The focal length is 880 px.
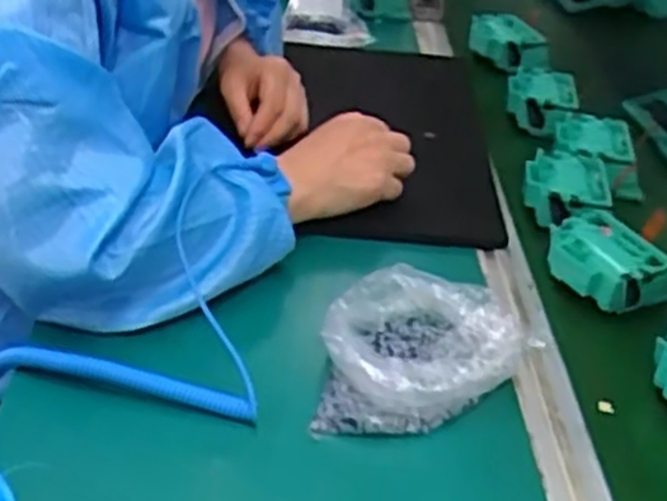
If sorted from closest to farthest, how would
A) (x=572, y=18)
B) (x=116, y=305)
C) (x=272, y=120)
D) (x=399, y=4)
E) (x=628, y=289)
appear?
(x=116, y=305)
(x=628, y=289)
(x=272, y=120)
(x=399, y=4)
(x=572, y=18)

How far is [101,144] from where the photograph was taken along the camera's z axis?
0.512m

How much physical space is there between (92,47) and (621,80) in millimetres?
990

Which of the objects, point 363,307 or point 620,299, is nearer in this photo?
point 363,307

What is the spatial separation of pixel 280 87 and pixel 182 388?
306 millimetres

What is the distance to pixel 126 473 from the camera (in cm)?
50.1

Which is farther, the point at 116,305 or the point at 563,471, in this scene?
the point at 116,305

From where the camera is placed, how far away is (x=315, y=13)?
1.024 m

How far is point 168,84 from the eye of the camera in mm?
604

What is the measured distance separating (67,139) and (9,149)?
3.2 cm

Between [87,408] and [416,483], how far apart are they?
19.3cm

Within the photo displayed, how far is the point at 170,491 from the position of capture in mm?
489

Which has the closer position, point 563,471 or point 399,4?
point 563,471

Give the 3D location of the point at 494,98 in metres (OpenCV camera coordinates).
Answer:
(0.174, -0.164, 0.952)

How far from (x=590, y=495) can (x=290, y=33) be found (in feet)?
2.114

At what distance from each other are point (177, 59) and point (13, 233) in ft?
0.565

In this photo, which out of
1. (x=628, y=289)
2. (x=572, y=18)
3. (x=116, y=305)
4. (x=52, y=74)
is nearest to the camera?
(x=52, y=74)

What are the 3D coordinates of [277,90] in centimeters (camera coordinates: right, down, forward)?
(-4.5, -13.0, 72.0)

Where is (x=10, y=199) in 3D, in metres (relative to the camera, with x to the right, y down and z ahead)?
(-0.176, -0.028, 0.487)

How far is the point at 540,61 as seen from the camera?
0.995m

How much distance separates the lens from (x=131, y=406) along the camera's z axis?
509 millimetres

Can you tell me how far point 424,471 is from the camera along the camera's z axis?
0.494 meters

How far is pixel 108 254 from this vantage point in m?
0.504
